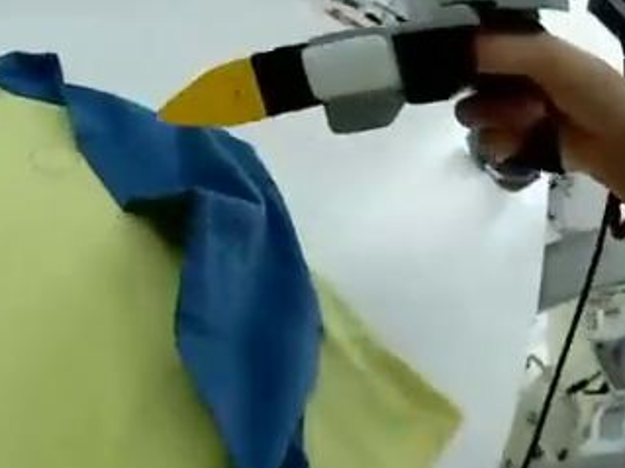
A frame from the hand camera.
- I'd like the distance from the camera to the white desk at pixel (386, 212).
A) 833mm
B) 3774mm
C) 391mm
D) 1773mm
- C
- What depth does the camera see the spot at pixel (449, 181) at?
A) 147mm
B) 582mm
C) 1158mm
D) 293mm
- B
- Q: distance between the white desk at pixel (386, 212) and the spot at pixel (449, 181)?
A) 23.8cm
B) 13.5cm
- A
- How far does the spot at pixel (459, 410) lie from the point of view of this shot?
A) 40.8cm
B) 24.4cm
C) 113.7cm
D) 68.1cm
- B
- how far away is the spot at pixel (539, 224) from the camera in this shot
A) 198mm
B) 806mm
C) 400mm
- B
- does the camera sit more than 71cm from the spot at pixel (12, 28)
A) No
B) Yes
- A
